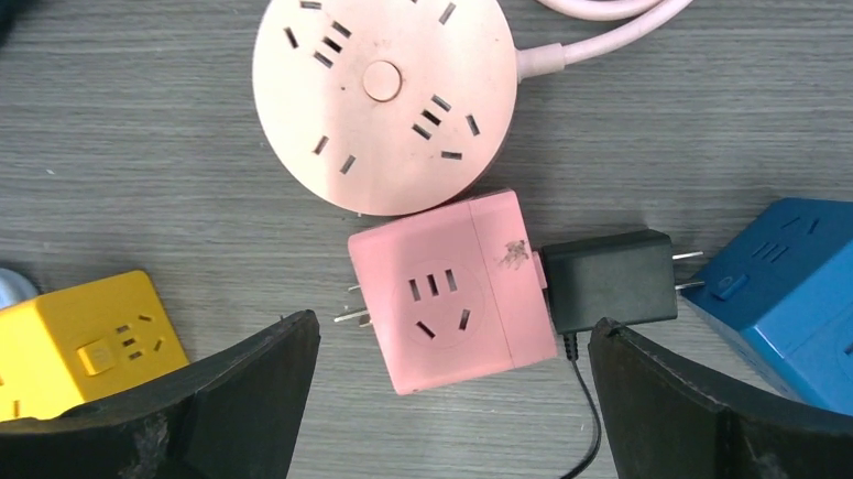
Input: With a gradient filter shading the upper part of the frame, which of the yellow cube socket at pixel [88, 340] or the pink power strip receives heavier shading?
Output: the pink power strip
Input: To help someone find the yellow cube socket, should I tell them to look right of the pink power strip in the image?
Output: no
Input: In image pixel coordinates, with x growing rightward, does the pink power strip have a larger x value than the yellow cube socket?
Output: yes
